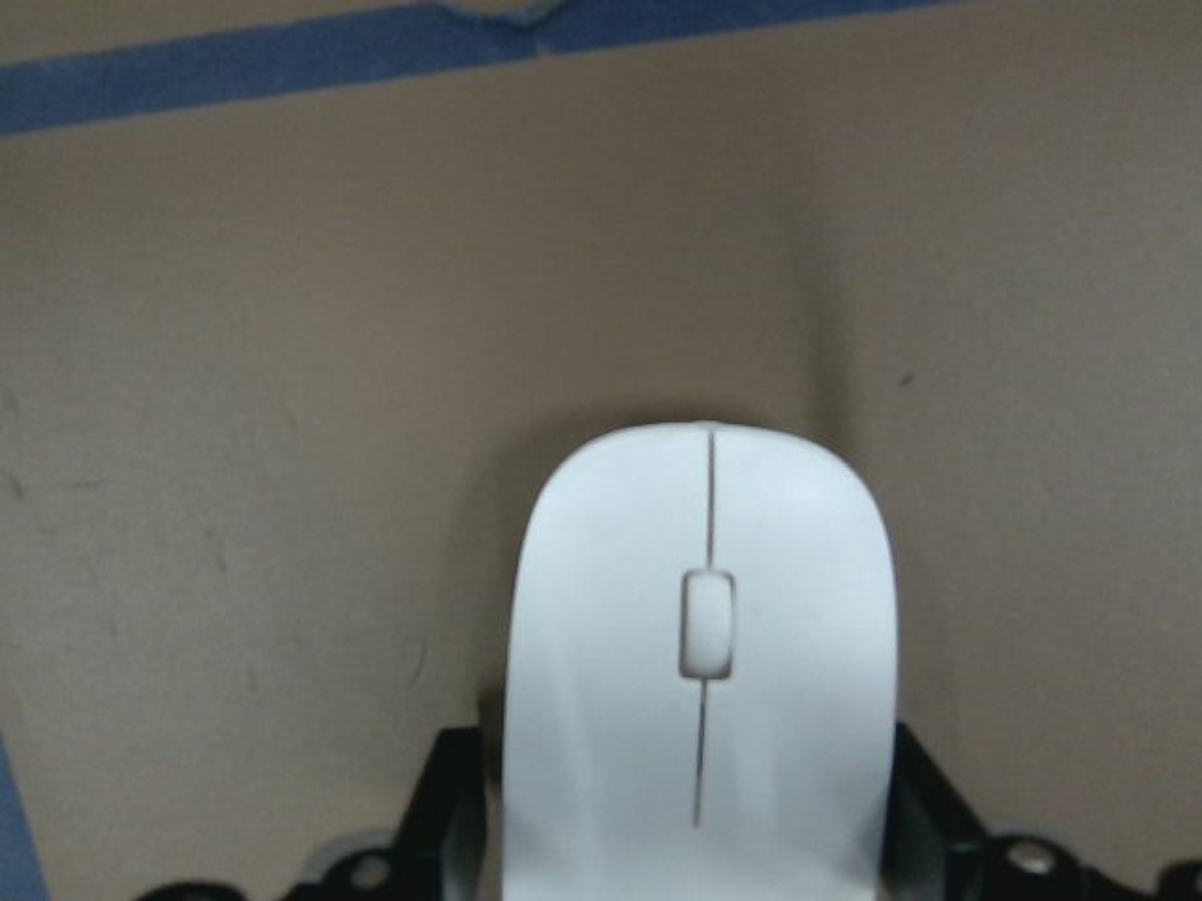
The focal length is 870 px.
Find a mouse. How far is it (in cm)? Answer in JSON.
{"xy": [703, 676], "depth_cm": 12.7}
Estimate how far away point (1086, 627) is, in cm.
14.8
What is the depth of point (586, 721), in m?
0.127
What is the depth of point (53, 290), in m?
0.139
